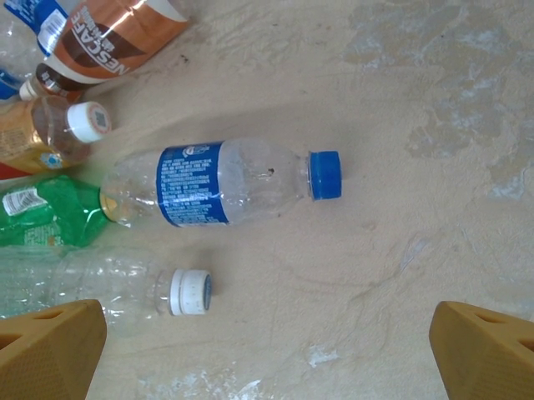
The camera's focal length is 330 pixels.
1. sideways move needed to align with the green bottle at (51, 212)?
left by 0.171 m
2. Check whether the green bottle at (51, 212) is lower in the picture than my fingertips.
no
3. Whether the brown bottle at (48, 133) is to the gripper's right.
no
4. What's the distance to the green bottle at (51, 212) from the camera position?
0.257 m
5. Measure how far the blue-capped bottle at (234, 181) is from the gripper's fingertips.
0.112 m
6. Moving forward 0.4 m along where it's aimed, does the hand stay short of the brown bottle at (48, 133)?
no
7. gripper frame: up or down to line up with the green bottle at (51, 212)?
down
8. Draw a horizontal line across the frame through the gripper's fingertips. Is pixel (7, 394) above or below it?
below
